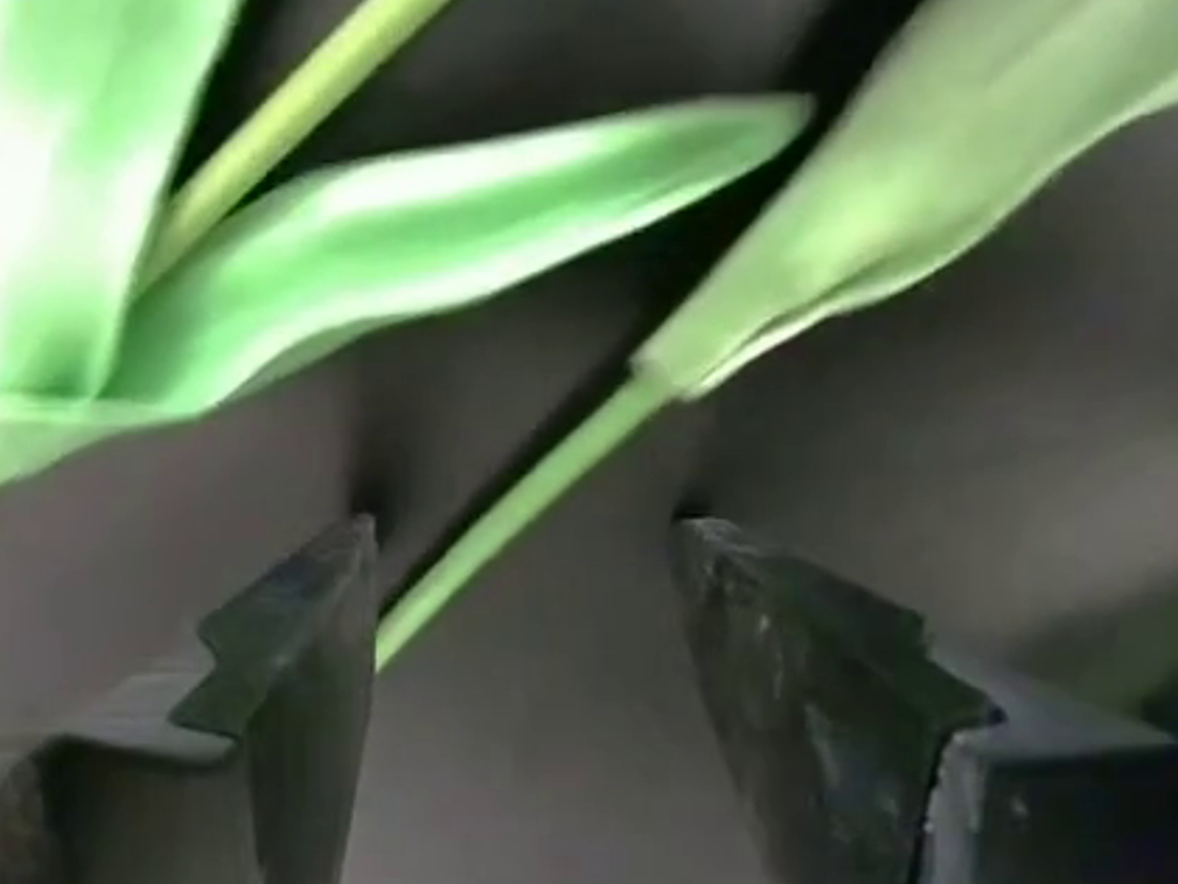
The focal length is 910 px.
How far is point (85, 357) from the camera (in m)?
0.094
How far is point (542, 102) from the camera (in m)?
0.087
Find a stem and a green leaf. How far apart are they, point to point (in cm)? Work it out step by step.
Stem: pixel (643, 397), depth ≈ 9.6 cm
Green leaf: pixel (399, 237), depth ≈ 8.8 cm
Difference across the image ≈ 3.0 cm
Depth difference = 9.6 − 8.8 = 0.8 cm
Total distance = √(difference across the image² + depth difference²) = √(3.0² + 0.8²) = 3.1 cm
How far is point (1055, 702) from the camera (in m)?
0.064
